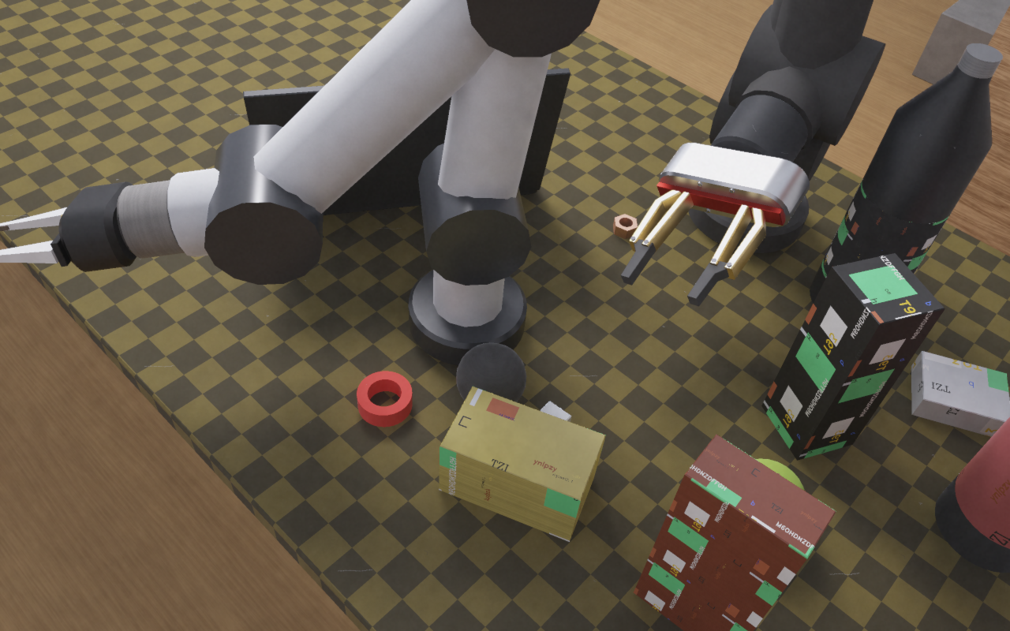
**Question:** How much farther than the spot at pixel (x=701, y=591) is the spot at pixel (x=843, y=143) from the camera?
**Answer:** approximately 169.4 cm

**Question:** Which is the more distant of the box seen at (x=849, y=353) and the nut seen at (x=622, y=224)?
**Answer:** the nut

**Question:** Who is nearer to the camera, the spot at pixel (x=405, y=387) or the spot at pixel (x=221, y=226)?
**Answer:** the spot at pixel (x=221, y=226)

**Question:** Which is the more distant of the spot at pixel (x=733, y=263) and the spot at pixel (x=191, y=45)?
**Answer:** the spot at pixel (x=191, y=45)

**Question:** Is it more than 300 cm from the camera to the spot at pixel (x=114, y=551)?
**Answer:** no

